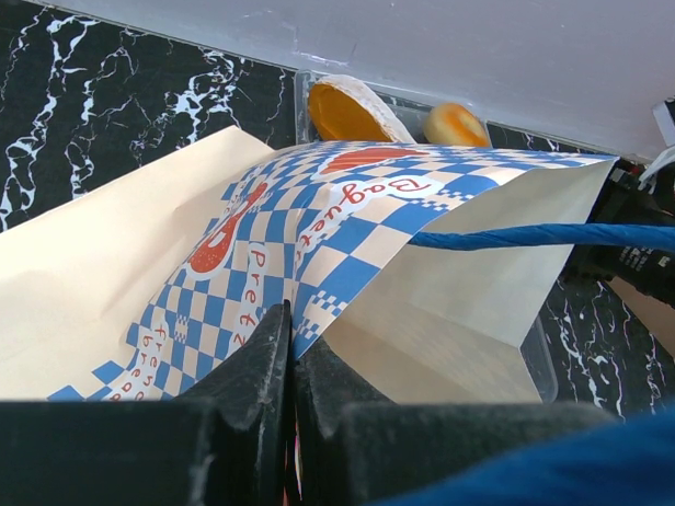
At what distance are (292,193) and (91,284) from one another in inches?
10.43

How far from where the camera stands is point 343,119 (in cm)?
48.2

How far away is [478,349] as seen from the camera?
7.86 inches

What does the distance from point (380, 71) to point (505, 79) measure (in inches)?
6.18

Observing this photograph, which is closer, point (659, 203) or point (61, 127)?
point (659, 203)

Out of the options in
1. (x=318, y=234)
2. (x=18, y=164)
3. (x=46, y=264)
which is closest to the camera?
(x=318, y=234)

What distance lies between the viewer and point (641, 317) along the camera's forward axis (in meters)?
0.552

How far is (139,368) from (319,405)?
0.286m

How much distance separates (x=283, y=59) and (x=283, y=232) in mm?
467

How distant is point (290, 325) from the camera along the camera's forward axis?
0.127 meters

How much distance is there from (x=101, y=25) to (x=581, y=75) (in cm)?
56.8

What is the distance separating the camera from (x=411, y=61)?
586 millimetres

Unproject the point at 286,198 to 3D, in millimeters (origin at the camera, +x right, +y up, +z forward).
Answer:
(-18, 19, 167)

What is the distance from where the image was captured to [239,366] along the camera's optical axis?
0.312ft

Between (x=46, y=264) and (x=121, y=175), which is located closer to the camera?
(x=46, y=264)

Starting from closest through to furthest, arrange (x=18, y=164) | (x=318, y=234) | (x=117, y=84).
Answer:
(x=318, y=234) → (x=18, y=164) → (x=117, y=84)

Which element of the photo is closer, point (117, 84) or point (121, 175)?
point (121, 175)

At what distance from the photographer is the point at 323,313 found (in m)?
0.115

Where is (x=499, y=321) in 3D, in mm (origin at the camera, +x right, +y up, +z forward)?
(65, -28, 199)

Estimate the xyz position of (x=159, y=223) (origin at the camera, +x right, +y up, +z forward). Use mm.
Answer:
(-155, 25, 400)

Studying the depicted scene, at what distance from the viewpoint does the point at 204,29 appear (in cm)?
53.2

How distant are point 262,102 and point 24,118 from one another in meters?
0.235

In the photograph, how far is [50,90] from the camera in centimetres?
43.6
